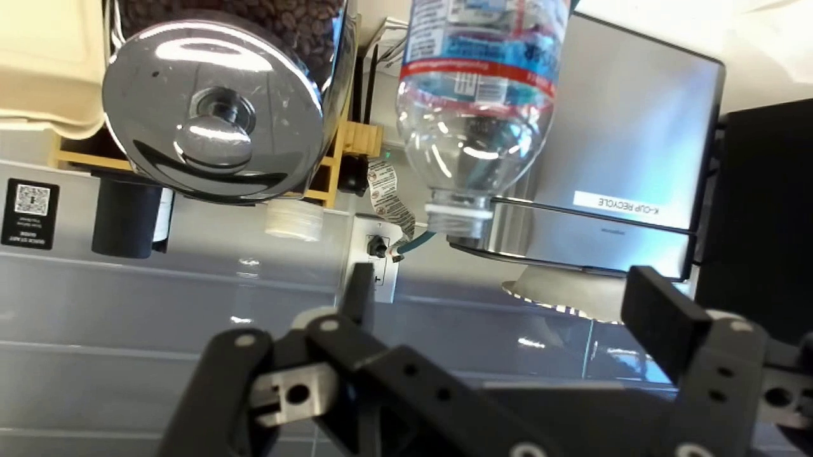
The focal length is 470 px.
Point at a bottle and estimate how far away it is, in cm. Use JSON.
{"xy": [484, 43], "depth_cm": 16.4}
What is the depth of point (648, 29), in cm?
40.5
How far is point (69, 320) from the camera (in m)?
0.551
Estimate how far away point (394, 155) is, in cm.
56.3
